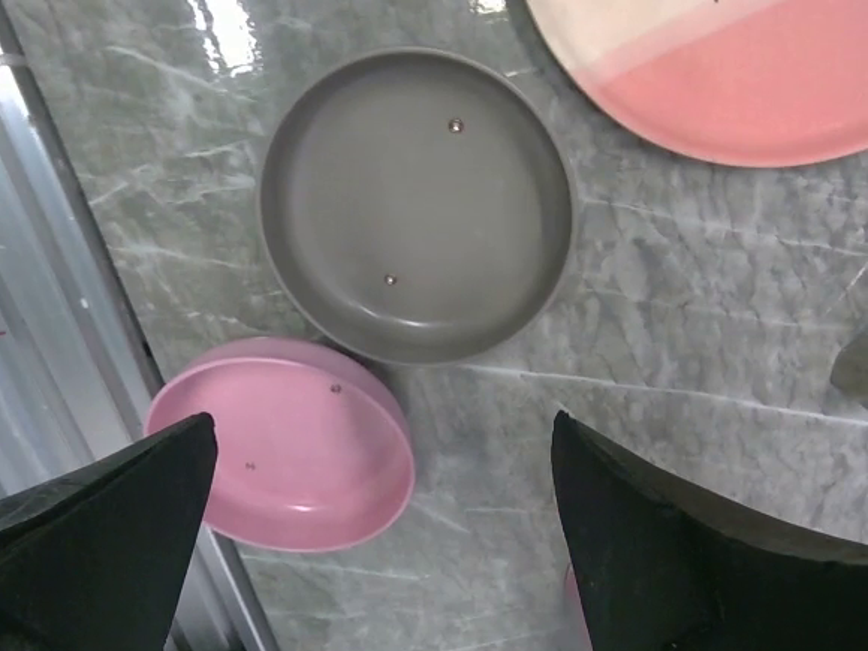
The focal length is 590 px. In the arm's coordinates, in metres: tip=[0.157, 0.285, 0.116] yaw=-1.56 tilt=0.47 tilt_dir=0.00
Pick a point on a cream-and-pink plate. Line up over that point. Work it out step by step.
Cream-and-pink plate: at (750, 83)
Spot straight below the gripper: (389, 300)
Offset right in the picture: about 0.129 m
Offset up in the picture: about 0.083 m
Picture right, in the arm's axes = (cos(yaw), sin(yaw)) = (cos(-1.56), sin(-1.56)) = (0.011, -1.000)
Picture up, in the arm's axes = (-sin(yaw), cos(yaw)) = (1.000, 0.011)
Move = offset right * picture right + offset up * picture up = 0.129 * (0.011, -1.000) + 0.083 * (1.000, 0.011) = (0.084, -0.128) m
Goal = tip + move = (0.157, 0.285) + (0.084, -0.128) = (0.241, 0.157) m
Distance to move = sqrt(0.084^2 + (-0.128)^2) = 0.153 m
Already lined up (within 0.02 m)? 0.153 >= 0.02, so no
